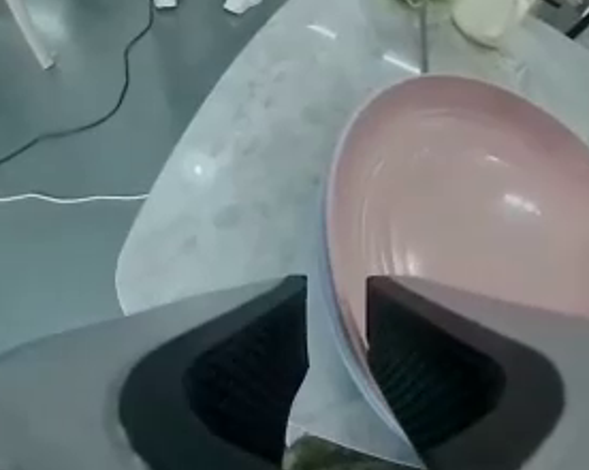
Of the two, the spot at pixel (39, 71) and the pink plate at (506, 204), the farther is the spot at pixel (39, 71).
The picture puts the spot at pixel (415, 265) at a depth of 0.158 m.
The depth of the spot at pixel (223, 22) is 1.227 m.
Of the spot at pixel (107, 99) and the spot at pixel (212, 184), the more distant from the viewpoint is the spot at pixel (107, 99).
